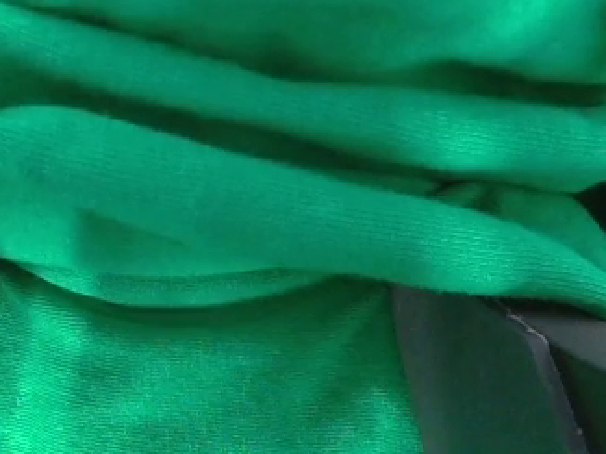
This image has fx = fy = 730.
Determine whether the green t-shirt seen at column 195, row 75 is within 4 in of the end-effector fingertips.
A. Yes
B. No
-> A
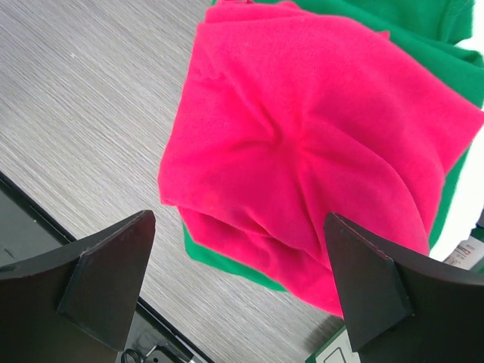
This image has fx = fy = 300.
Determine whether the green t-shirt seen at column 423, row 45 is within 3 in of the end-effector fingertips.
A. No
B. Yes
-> A
